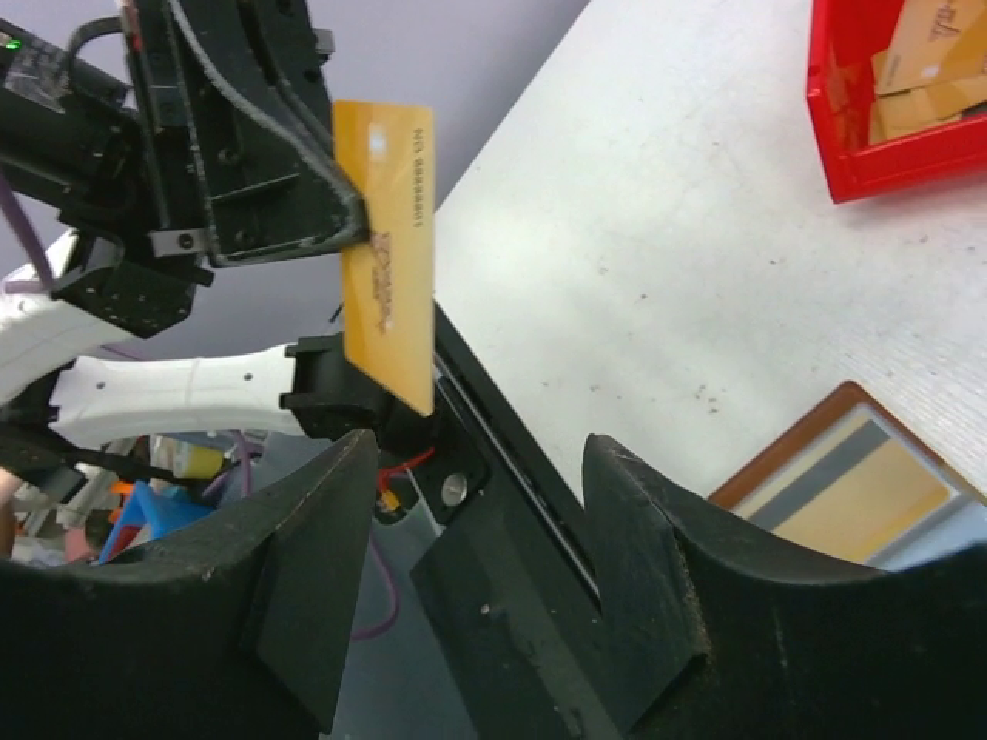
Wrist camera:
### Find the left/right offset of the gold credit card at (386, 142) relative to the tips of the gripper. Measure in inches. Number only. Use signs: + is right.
-1.0

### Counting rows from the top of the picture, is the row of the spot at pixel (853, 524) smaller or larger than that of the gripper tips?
larger

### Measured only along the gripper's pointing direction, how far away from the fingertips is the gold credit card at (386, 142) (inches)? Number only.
2.8

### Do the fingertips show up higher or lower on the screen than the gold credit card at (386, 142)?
lower

